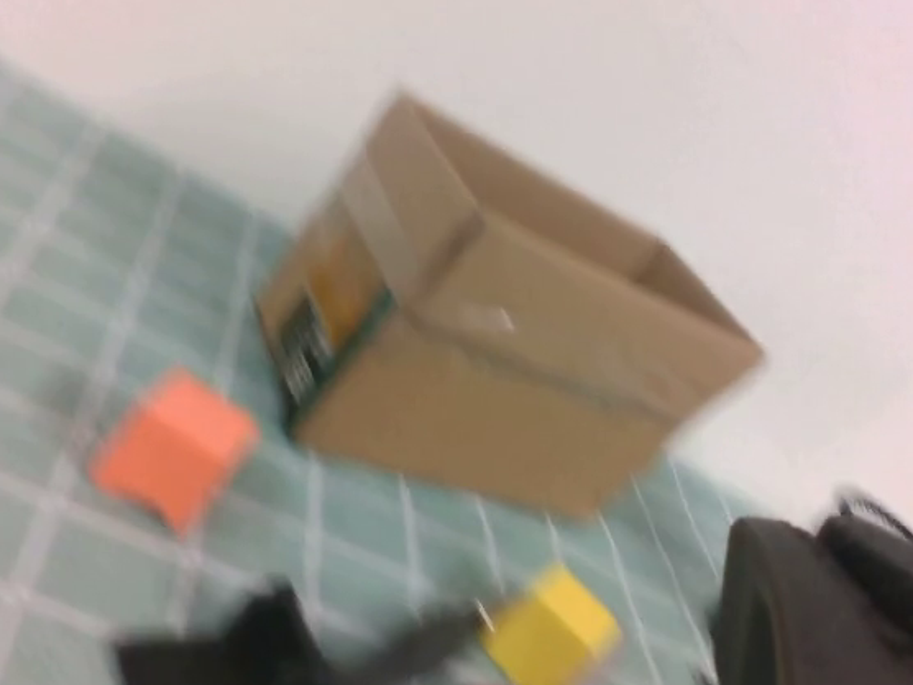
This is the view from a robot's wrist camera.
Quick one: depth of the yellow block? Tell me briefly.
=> The estimated depth of the yellow block from the camera is 39.3 centimetres.
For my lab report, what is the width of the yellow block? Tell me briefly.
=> A grasp on the yellow block requires a jaw opening of about 4.9 centimetres.
